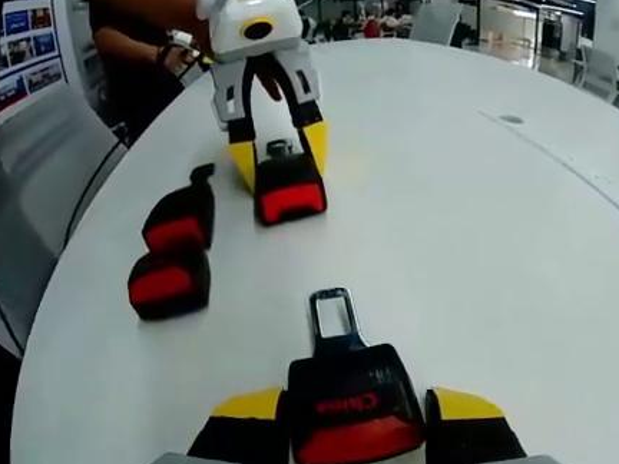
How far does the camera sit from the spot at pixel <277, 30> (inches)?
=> 8.2 inches from the camera.
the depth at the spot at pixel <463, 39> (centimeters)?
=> I'd say 397.7 centimeters.
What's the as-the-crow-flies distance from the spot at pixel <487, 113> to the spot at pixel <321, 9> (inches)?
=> Estimated: 240.3 inches.
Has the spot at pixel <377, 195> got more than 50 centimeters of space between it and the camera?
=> No
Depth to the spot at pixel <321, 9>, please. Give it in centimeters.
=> Maybe 478.5 centimeters.
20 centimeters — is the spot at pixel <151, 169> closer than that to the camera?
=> No
